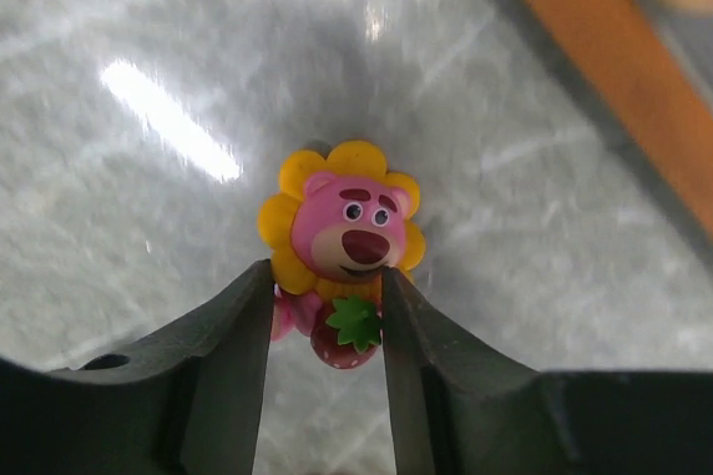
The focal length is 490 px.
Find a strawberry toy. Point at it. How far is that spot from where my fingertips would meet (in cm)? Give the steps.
Where the fingertips would meet: pixel (329, 275), depth ≈ 14.9 cm
Strawberry toy: pixel (345, 333), depth ≈ 14.1 cm
Ahead = object depth - fingertip depth = 14.1 - 14.9 = -0.8 cm
Right of the fingertips ≈ 0.5 cm
Down from the fingertips ≈ 1.6 cm
Distance = sqrt(ahead^2 + right^2 + down^2) = sqrt((-0.8)^2 + 0.5^2 + 1.6^2) = 1.9 cm
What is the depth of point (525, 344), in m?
0.199
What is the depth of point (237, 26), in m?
0.151
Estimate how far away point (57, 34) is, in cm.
14.8
